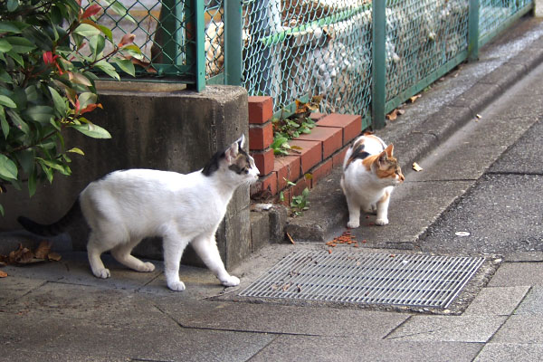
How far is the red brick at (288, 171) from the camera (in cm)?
507.8
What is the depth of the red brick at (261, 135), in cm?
473.8
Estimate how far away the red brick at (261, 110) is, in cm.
471.1
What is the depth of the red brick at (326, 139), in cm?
562.9
